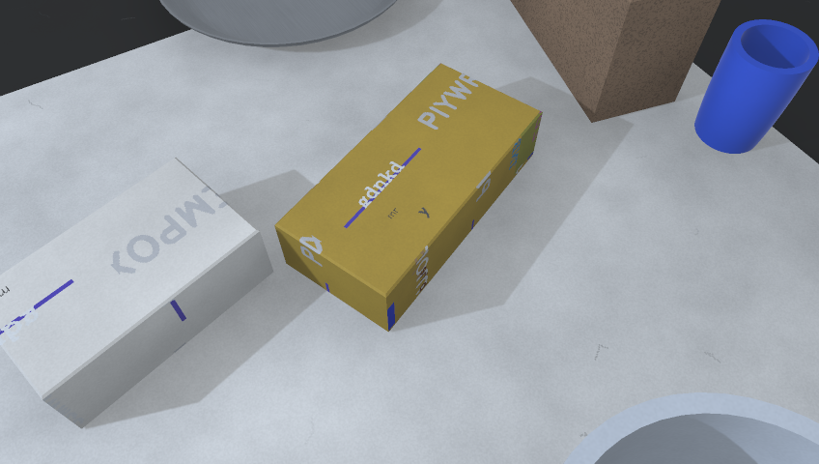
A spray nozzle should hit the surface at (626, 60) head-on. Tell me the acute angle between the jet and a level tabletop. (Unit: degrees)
0 deg.

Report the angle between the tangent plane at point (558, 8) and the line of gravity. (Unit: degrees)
0 deg.

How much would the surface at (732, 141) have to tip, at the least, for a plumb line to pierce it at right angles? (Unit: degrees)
85 deg.

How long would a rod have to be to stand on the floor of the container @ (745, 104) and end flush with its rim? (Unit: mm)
46 millimetres.

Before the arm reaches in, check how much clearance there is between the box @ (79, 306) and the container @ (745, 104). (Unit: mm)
198 millimetres.

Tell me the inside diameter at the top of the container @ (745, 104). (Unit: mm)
26 millimetres.

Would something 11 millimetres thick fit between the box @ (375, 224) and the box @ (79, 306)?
No.

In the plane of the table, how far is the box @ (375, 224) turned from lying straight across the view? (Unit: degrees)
54 deg.

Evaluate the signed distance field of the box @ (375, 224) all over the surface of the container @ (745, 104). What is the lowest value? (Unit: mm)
76 millimetres.

